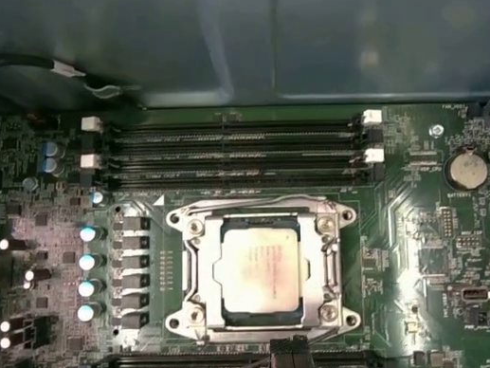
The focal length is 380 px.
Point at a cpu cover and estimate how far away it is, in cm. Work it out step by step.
Position in the image: (323, 262)
Endpoints: (182, 272), (340, 266)
Span in the image = sqrt((340 - 182)**2 + (272 - 266)**2) = 158 px
Actual span ~ 8.3 cm
Distance = focal length * actual span / span in the image = 380 * 8.3 / 158 = 20.0 cm
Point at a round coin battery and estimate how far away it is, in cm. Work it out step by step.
Position in the image: (466, 171)
Endpoints: (452, 185), (482, 155)
Span in the image = sqrt((482 - 452)**2 + (185 - 155)**2) = 42 px
Actual span ~ 2.3 cm
Distance = focal length * actual span / span in the image = 380 * 2.3 / 42 = 20.8 cm
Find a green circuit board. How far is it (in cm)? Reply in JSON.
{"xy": [422, 232], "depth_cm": 20.4}
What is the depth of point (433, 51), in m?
0.161
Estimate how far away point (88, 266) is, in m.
0.195
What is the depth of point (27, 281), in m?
0.199
